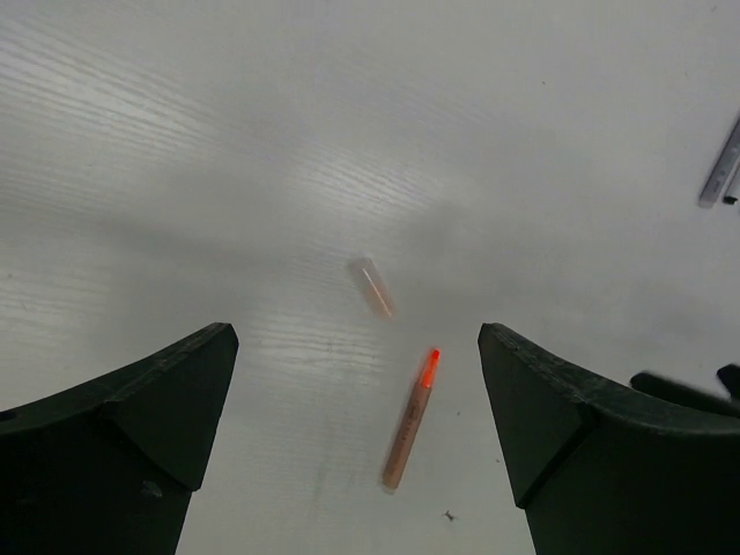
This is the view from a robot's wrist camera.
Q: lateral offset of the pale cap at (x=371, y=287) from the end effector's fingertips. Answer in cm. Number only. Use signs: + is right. +0.5
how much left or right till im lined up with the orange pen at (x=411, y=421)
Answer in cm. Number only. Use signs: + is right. +3.2
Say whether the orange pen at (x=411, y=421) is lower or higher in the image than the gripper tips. lower
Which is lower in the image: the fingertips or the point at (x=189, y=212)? the fingertips
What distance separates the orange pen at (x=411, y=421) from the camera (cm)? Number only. 31.3
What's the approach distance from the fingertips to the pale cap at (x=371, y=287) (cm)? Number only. 9.3
